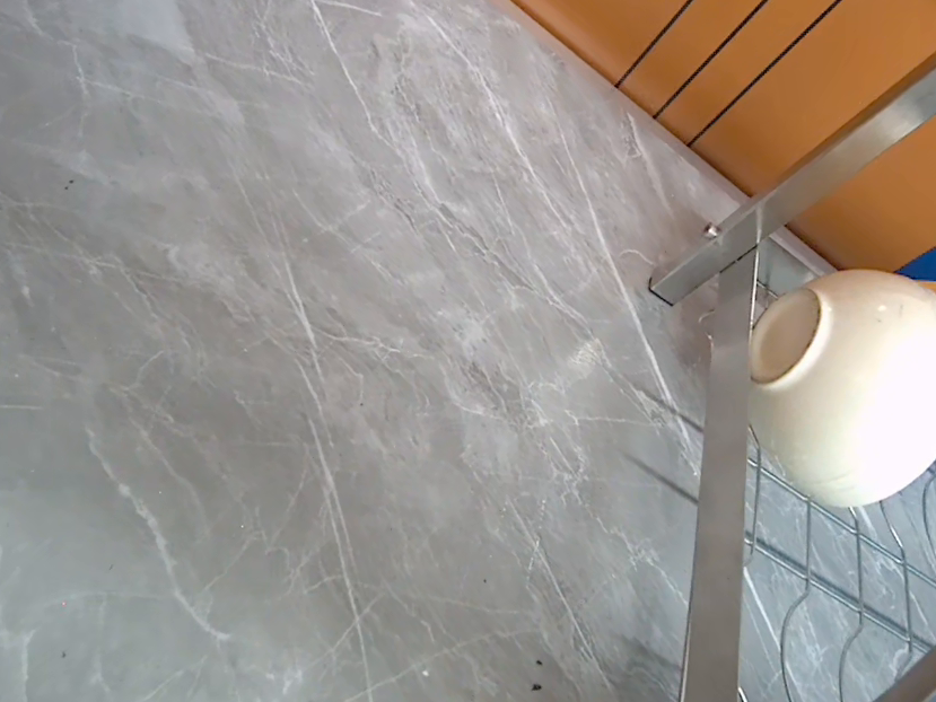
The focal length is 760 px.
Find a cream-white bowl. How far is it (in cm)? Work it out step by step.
Position in the image: (862, 349)
Opposite edges: (858, 269), (867, 502)
Size in pixels = √((867 − 858)² + (502 − 269)²) = 233 px
True size ≈ 10.3 cm
Depth = focal length × true size ÷ size in pixels = 760 × 10.3 ÷ 233 = 33.6 cm
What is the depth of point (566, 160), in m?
0.472
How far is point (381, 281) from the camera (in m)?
0.357
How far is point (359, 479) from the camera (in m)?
0.310
